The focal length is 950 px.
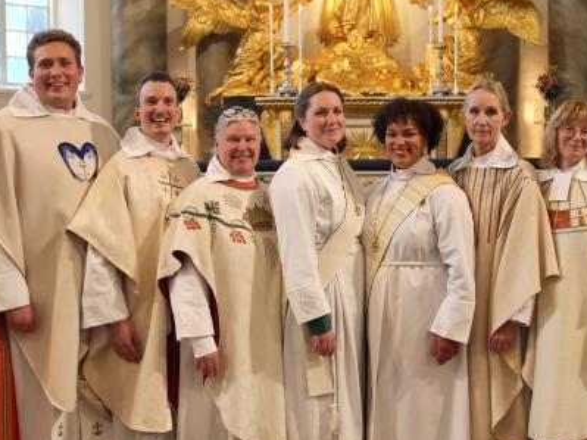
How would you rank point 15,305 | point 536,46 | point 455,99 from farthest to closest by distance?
point 536,46, point 455,99, point 15,305

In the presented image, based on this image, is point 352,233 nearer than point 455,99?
Yes

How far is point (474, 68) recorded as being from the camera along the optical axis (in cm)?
1077

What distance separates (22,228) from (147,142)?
1.94 feet

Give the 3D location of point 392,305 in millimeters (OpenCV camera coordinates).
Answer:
(392, 339, 3768)

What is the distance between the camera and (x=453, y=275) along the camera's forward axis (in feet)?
11.9

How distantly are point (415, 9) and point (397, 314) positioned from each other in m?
8.54

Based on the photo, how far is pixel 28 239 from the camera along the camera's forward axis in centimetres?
382

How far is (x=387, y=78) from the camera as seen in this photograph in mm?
10691

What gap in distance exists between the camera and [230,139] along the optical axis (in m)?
3.79

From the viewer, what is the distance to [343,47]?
10.9 m

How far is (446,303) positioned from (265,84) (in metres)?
7.50

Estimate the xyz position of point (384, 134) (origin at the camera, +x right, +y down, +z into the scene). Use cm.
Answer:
(36, -34, 376)

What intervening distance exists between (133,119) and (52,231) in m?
7.10

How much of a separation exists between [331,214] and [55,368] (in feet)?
3.98

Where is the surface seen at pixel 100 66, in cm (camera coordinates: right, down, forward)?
(-237, -190, 1202)

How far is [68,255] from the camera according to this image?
3.80 m

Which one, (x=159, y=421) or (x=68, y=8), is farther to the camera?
(x=68, y=8)

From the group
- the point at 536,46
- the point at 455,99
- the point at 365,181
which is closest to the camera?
the point at 365,181

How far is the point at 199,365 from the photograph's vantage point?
12.1 feet

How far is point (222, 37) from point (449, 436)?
8264mm

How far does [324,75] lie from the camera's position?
1072cm

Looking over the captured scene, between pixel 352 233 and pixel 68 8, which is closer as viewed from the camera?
pixel 352 233
